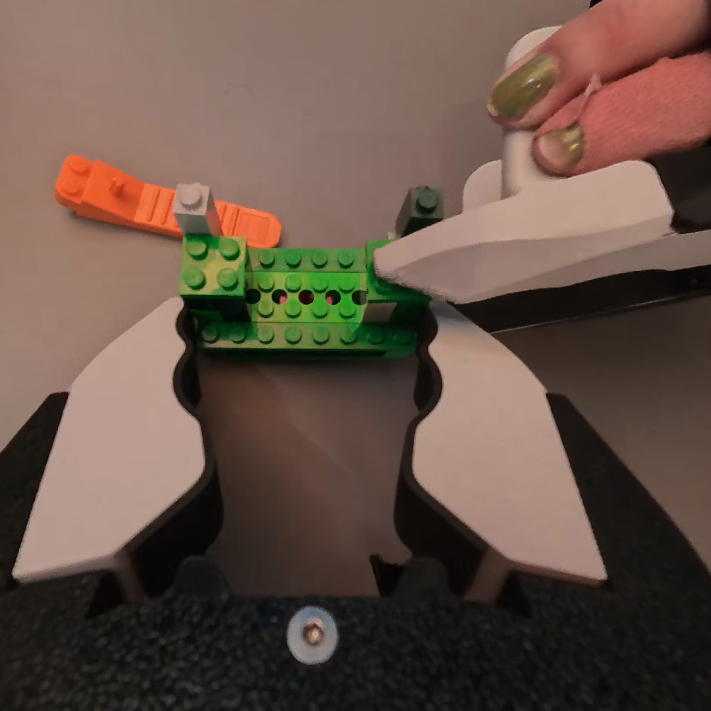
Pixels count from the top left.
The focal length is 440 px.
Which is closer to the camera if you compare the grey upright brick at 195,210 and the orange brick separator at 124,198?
the grey upright brick
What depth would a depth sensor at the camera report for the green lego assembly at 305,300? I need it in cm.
13.1 centimetres
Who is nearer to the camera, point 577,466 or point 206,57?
point 577,466
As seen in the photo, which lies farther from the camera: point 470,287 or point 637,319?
point 637,319
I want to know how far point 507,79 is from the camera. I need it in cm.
9.6 centimetres
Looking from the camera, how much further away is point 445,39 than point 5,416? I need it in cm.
8.1 centimetres
